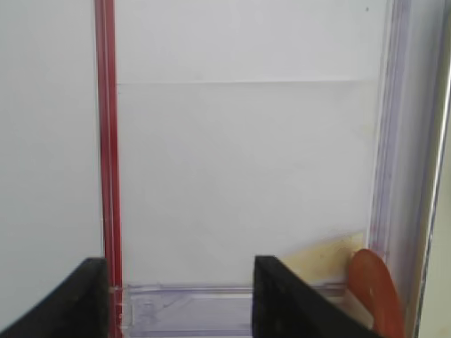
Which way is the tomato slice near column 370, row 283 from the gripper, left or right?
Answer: right
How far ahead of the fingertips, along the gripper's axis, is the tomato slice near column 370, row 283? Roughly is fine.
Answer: ~10 centimeters
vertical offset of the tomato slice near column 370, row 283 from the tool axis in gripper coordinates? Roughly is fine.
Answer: down: 7 centimeters
